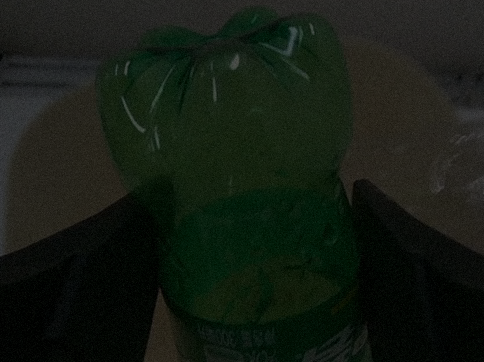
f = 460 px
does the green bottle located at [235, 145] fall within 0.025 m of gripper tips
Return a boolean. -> False
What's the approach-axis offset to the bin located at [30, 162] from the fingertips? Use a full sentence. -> The bin located at [30, 162] lies ahead of the gripper tips, along the gripper axis, by 0.031 m.
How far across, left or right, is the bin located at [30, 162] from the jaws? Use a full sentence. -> Laterally, the bin located at [30, 162] lies away from the gripper tips by 0.099 m to the left.
